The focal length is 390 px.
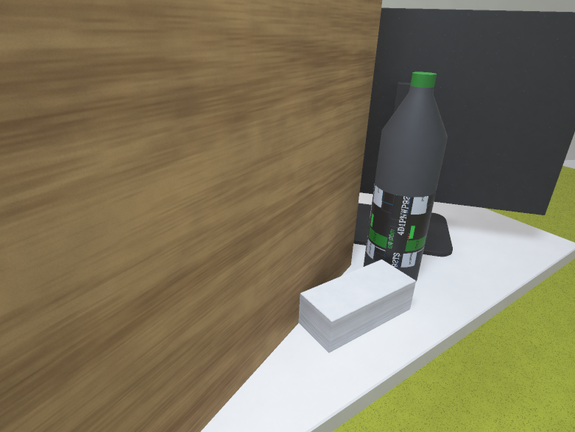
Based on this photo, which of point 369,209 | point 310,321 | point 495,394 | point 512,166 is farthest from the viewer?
point 495,394

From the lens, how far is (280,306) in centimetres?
46.5

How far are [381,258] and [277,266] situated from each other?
220 mm

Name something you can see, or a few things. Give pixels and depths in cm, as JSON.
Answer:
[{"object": "box", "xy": [355, 304], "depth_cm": 48.5}, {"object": "bottle", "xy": [406, 179], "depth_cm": 52.2}]

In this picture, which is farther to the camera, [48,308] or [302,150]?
[302,150]

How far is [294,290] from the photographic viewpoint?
48.7 cm

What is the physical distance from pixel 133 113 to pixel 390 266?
435 millimetres

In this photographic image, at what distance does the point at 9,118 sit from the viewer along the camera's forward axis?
17.4 cm

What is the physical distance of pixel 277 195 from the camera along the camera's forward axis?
1.278ft

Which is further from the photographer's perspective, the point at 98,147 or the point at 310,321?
the point at 310,321

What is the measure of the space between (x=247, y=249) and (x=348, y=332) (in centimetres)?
20.0

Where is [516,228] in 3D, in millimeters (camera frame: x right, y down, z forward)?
(472, 25, 795)

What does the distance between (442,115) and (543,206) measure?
243 millimetres

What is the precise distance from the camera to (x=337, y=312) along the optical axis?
470mm

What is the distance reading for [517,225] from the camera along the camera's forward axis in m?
0.808

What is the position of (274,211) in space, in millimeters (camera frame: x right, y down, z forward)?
(-13, -4, 394)

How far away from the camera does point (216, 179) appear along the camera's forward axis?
0.997ft

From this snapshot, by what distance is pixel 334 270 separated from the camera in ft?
1.949
